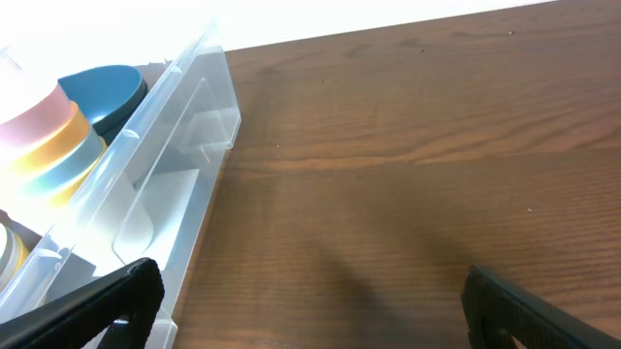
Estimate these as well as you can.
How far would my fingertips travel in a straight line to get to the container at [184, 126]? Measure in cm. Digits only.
20.9
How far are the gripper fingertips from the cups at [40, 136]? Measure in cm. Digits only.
19.5
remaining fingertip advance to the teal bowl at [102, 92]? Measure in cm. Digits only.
30.4
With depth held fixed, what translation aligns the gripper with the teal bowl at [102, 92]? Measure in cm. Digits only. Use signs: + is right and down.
[-24.7, -0.4]
